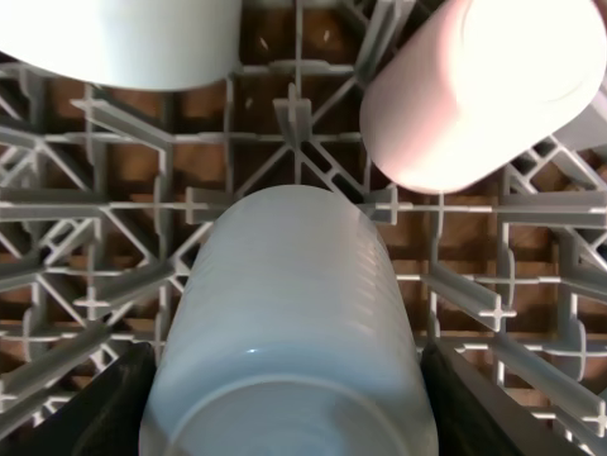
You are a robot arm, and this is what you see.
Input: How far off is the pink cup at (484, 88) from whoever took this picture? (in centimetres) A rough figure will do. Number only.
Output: 13
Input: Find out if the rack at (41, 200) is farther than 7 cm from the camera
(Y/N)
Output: Y
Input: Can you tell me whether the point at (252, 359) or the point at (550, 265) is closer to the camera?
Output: point at (252, 359)
